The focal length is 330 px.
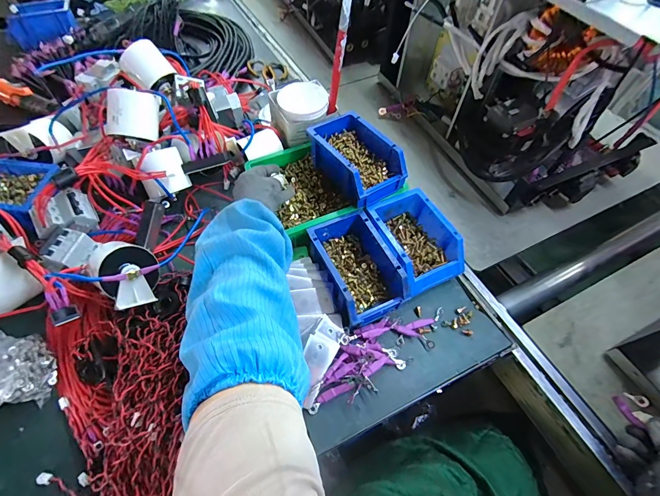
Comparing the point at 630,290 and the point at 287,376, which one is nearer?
the point at 287,376

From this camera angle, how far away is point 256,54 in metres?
0.934

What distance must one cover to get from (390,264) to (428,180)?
30.1 centimetres

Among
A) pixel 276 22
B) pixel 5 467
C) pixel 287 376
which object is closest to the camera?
pixel 287 376

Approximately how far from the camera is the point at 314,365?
45.5 centimetres

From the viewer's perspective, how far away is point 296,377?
0.273 metres

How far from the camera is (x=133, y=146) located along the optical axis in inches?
22.55

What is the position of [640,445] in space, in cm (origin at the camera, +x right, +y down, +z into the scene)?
(38.9, 24.9, 43.3)

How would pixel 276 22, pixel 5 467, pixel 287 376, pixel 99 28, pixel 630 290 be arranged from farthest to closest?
pixel 276 22 > pixel 99 28 > pixel 630 290 > pixel 5 467 > pixel 287 376

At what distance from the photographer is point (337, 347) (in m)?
0.466

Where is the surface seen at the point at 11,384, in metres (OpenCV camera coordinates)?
(-0.407, 0.174, 0.395)

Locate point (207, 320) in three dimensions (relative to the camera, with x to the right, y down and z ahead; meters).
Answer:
(-0.113, 0.066, 0.296)

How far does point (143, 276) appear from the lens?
0.456 metres

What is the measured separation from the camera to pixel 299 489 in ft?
0.575

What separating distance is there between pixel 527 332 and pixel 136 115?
732 millimetres

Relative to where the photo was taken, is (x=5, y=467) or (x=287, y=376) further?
(x=5, y=467)

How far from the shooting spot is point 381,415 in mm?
451

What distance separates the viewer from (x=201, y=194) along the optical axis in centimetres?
64.4

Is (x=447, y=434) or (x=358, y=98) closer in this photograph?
(x=447, y=434)

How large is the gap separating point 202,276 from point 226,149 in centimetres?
33.5

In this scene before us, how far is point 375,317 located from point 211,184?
0.407 metres

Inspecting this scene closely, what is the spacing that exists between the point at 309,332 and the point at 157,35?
79.8 centimetres

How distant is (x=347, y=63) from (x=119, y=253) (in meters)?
0.794
